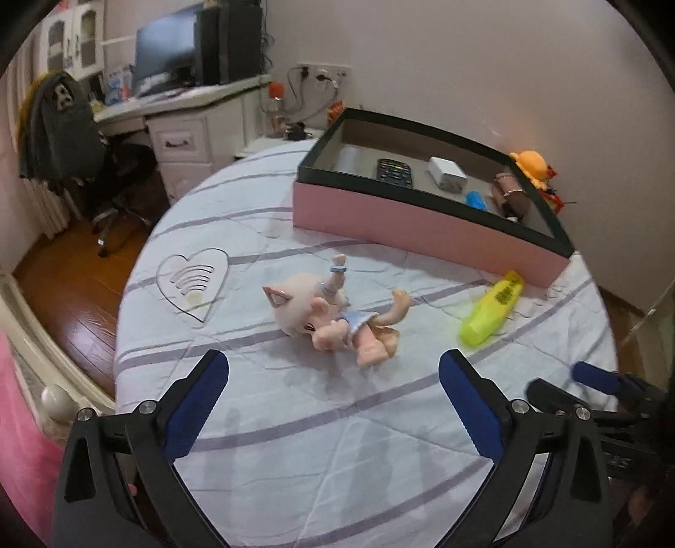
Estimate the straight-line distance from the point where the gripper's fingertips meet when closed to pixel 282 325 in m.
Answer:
0.03

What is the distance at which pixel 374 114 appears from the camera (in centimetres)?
33.0

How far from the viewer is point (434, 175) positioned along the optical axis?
0.31 meters

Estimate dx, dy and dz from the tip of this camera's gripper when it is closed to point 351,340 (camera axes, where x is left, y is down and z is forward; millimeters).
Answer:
(-11, -2, 2)

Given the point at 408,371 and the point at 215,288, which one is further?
the point at 215,288

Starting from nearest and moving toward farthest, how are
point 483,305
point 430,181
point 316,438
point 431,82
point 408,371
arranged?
point 316,438 → point 408,371 → point 483,305 → point 430,181 → point 431,82

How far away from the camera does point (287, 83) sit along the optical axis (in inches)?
37.44

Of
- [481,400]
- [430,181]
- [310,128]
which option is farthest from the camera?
[310,128]

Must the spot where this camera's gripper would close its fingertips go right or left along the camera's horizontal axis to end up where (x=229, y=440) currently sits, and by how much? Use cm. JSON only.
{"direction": "left", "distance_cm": 5.4}

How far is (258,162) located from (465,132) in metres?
1.06

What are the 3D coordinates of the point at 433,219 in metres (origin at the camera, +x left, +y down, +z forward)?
(-0.082, -0.046, 0.194)

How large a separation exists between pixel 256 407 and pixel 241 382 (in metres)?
0.02

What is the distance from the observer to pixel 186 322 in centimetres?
15.5

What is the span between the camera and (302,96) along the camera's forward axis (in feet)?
3.26

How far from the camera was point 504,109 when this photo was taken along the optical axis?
77.5 centimetres

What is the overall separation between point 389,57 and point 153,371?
4.046ft

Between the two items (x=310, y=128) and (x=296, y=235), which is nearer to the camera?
(x=296, y=235)

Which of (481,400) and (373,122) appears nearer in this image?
(481,400)

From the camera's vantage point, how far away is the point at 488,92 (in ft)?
2.46

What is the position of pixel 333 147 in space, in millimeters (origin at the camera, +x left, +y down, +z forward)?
(-3, -164, 300)

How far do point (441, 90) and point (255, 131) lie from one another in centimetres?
83.6

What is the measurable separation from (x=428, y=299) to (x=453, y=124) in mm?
1112

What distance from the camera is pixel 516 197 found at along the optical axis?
0.26 metres

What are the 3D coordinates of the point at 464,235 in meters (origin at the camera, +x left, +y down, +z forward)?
(-0.112, -0.035, 0.197)

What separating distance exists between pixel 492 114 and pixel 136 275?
1300 millimetres

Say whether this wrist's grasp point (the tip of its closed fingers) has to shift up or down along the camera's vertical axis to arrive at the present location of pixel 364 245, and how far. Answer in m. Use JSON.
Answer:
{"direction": "up", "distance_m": 0.062}

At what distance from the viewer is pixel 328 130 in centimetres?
25.9
